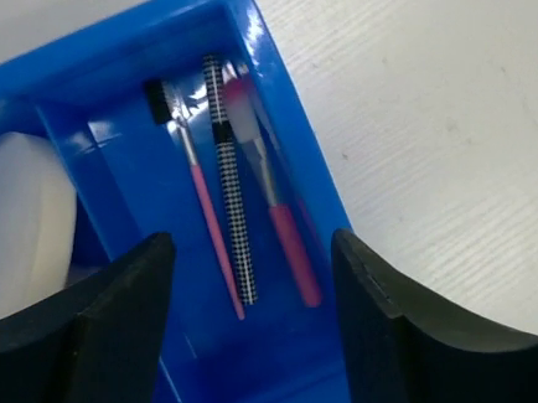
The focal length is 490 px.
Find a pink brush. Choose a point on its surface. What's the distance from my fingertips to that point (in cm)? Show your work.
Where the fingertips would meet: at (251, 240), depth ≈ 14.9 cm
Pink brush: at (237, 104), depth ≈ 24.3 cm
Forward = object depth - fingertip depth = 24.3 - 14.9 = 9.4 cm
Right of the fingertips ≈ -1.0 cm
Down from the fingertips ≈ -5.5 cm
Total distance = sqrt(forward^2 + right^2 + down^2) = sqrt(9.4^2 + (-1.0)^2 + (-5.5)^2) = 10.9 cm
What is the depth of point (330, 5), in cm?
25.5
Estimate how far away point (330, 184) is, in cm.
17.9
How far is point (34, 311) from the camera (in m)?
0.087
